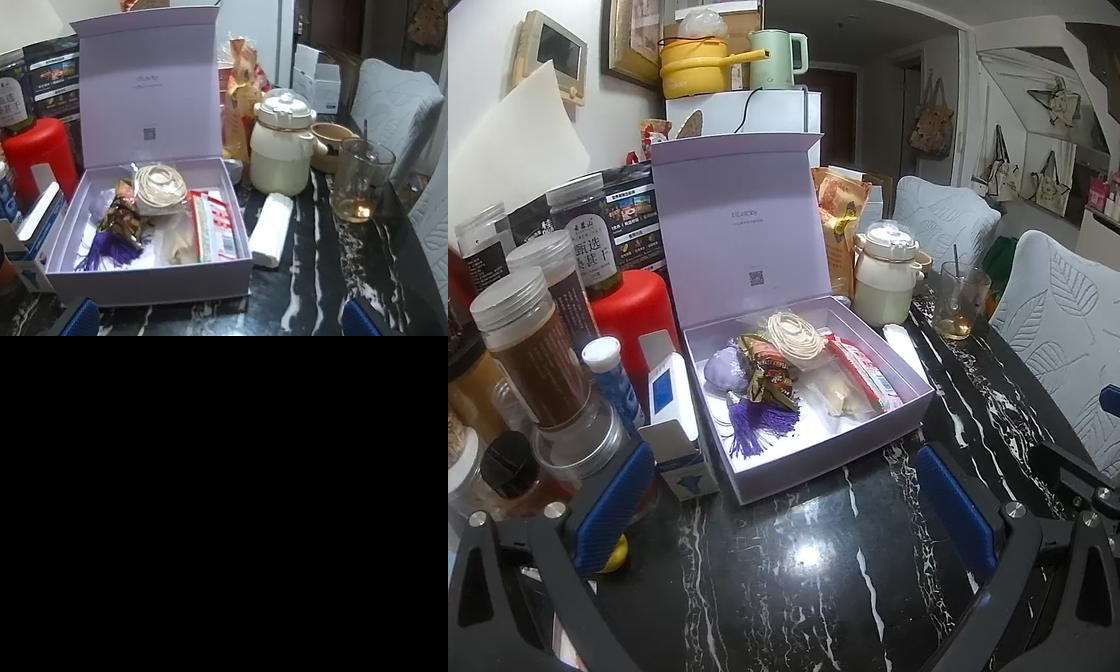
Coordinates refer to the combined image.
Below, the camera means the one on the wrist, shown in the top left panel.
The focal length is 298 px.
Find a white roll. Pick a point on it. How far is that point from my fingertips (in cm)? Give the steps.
Where the fingertips would meet: at (223, 292), depth ≈ 12.9 cm
White roll: at (271, 231), depth ≈ 38.0 cm
Forward = object depth − fingertip depth = 38.0 − 12.9 = 25.1 cm
Right of the fingertips ≈ 6.4 cm
Down from the fingertips ≈ -0.9 cm
Straight-line distance = √(forward² + right² + down²) = √(25.1² + 6.4² + (-0.9)²) = 25.9 cm
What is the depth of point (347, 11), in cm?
284.8
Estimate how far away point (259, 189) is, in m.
0.471
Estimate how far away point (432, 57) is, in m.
1.524
